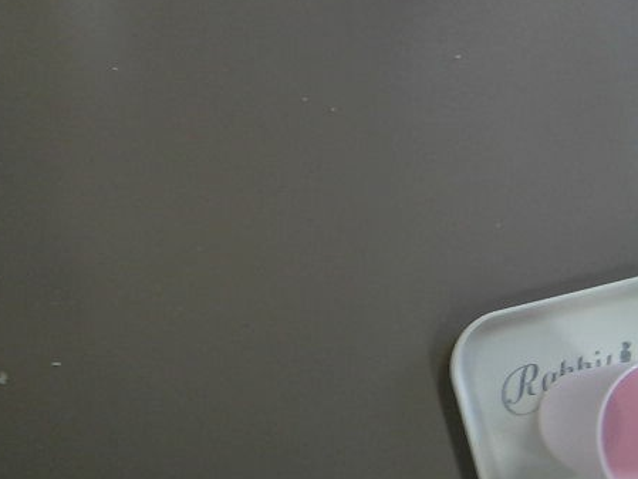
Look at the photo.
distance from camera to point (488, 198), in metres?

about 0.400 m

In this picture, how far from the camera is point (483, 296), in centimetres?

about 39.0 cm

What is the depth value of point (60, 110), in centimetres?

about 37.4 cm

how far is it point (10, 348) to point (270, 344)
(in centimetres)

about 13.8 cm

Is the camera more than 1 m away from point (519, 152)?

no

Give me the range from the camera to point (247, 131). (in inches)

about 15.2 in

